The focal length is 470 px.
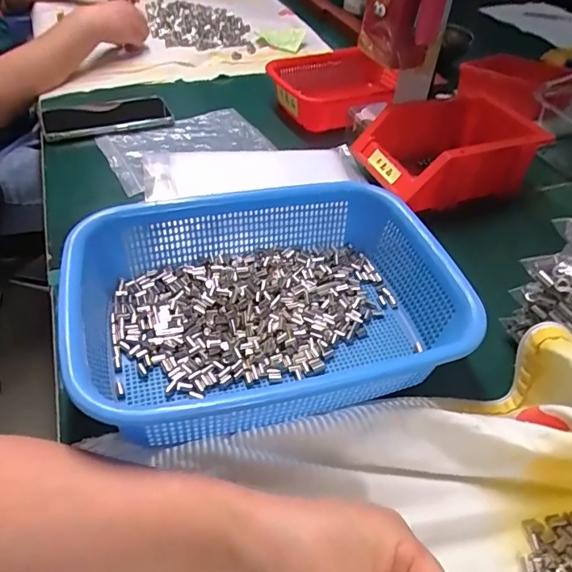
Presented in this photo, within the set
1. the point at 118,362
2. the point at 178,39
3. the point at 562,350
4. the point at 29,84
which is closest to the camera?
the point at 562,350

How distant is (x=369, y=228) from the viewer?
451 millimetres

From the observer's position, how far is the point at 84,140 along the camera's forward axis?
23.99 inches

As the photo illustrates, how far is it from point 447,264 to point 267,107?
44.1 centimetres

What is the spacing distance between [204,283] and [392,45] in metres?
0.333

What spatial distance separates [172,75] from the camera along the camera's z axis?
0.761 m

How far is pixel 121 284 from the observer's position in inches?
15.99

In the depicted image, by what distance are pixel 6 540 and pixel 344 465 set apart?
0.193 m

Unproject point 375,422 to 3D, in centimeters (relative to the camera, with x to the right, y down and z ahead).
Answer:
(5.9, 9.1, 31.2)

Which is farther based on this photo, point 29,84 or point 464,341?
point 29,84

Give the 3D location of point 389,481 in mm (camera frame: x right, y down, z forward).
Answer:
(67, 128, 308)

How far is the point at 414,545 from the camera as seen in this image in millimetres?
231

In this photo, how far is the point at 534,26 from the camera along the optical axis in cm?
110.9

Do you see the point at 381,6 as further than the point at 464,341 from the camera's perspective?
Yes

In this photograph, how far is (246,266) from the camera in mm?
429

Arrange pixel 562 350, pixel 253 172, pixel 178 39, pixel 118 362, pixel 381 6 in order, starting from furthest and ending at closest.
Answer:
pixel 178 39 > pixel 253 172 > pixel 381 6 > pixel 118 362 > pixel 562 350

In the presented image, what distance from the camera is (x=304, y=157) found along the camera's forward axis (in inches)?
23.65

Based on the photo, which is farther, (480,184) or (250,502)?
(480,184)

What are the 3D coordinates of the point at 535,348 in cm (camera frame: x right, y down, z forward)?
(17.2, 4.3, 32.5)

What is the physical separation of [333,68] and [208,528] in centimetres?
70.9

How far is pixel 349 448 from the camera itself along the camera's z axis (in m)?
0.310

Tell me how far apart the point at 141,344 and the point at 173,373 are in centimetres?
3.9

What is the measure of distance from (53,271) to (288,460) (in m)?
0.284
